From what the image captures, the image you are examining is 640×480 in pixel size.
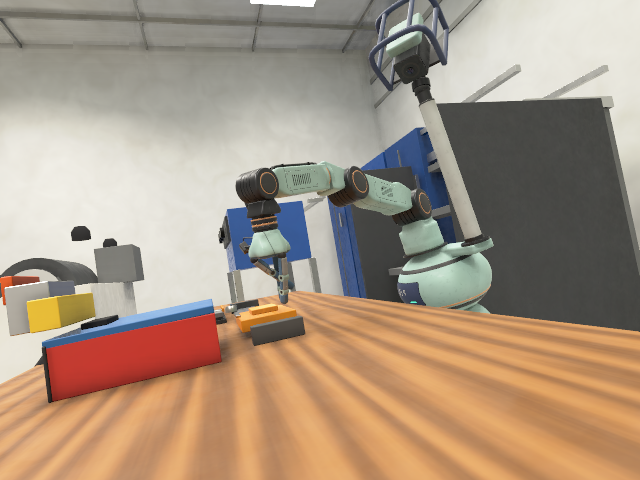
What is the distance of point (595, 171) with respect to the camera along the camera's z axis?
2.07 m

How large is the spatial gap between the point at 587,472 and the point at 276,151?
5.45 metres

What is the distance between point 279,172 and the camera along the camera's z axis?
848mm

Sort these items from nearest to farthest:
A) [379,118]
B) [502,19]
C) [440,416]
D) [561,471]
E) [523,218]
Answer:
[561,471]
[440,416]
[523,218]
[502,19]
[379,118]

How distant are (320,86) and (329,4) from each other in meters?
1.15

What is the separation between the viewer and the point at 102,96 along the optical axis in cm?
479.1

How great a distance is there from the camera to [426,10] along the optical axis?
14.527 feet

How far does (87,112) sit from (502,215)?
5081 millimetres

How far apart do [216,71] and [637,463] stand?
19.363ft

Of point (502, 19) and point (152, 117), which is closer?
point (502, 19)

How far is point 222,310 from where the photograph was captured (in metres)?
1.09

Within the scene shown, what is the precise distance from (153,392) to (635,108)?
336.0 centimetres

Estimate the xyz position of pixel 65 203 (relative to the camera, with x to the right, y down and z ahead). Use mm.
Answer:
(-3148, -452, 4543)

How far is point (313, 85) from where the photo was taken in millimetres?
5684

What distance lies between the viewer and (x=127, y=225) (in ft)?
15.49

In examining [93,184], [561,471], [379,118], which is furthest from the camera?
[379,118]

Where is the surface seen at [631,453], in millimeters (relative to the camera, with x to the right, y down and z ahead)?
(175, 120, 206)

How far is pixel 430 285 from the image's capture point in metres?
1.23

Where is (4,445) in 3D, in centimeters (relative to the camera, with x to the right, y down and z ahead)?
(-32.9, 21.4, 38.3)

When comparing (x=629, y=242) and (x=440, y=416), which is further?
(x=629, y=242)

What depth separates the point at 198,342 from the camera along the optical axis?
586 millimetres

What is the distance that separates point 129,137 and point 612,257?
519.5 cm

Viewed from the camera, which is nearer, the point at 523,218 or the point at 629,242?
the point at 523,218
